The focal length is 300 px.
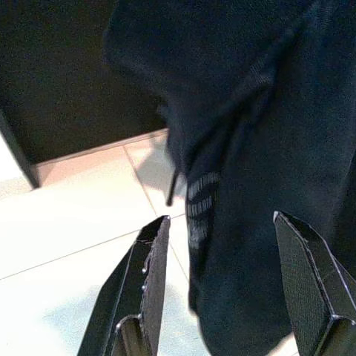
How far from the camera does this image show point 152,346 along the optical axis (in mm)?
76

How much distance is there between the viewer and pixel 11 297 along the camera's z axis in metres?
0.802

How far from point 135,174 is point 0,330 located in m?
0.591

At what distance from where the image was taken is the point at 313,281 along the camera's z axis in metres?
0.075

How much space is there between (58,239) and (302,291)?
3.059 feet

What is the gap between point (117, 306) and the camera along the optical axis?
0.232 ft

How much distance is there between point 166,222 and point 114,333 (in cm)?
5.3

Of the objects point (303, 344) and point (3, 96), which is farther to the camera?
point (3, 96)

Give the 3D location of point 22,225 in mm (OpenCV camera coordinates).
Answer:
(-473, 143, 936)

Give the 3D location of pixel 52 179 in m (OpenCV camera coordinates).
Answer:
(-0.436, 0.005, 1.063)

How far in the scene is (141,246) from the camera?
8.9 centimetres

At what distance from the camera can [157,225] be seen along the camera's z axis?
0.105m

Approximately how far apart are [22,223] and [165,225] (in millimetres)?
960

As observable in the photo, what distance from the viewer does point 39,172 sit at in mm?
1081

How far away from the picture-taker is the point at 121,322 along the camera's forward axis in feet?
0.221

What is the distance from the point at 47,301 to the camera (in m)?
0.799

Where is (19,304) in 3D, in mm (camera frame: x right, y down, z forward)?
(-408, 327, 792)

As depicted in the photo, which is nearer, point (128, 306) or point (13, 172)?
point (128, 306)

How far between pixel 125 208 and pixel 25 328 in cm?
41.6

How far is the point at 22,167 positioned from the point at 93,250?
13.95 inches

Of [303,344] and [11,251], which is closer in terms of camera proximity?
[303,344]
